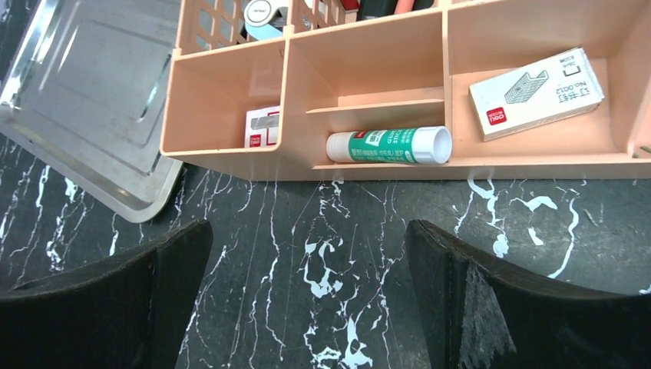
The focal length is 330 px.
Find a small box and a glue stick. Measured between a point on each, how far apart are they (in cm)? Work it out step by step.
Small box: at (548, 91), depth ≈ 16.8 cm
Glue stick: at (410, 145), depth ≈ 17.3 cm
Offset in the image plane ≈ 7.4 cm
Depth offset = 17.3 - 16.8 = 0.5 cm
Distance = √(offset in the image plane² + depth offset²) = √(7.4² + 0.5²) = 7.4 cm
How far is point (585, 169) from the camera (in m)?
0.17
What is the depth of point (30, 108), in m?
0.42
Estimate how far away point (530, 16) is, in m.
0.15
